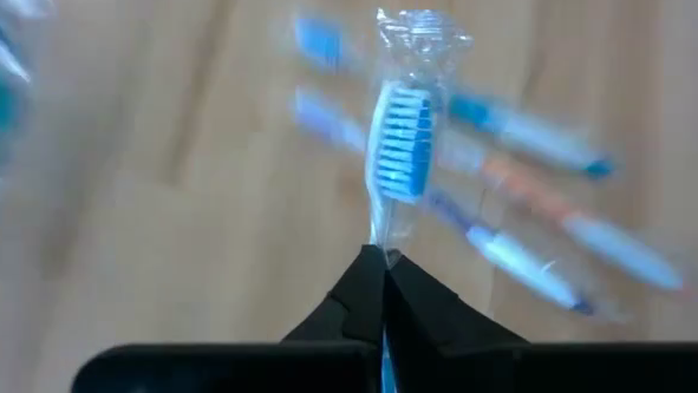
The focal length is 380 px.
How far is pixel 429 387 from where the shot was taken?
63 mm

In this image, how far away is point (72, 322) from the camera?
24.2 centimetres

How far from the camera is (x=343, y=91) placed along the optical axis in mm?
273

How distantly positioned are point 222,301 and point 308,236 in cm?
7.0

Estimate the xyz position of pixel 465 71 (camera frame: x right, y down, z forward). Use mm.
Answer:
(85, -91, 277)

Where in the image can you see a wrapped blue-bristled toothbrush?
(402, 141)

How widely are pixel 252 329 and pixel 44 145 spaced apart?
0.192 m

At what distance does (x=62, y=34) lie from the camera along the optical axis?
0.275 meters

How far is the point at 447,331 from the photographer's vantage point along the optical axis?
0.204 feet

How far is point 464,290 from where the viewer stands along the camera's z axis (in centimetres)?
25.0

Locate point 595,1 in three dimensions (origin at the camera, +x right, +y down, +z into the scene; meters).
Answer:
(0.190, -0.150, 0.293)

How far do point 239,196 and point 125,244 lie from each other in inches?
3.20

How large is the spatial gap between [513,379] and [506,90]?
0.894 feet

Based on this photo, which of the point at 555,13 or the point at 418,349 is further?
the point at 555,13

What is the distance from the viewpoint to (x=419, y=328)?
6.6 centimetres

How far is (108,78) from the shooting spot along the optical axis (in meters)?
0.269

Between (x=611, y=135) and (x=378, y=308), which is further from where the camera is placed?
(x=611, y=135)
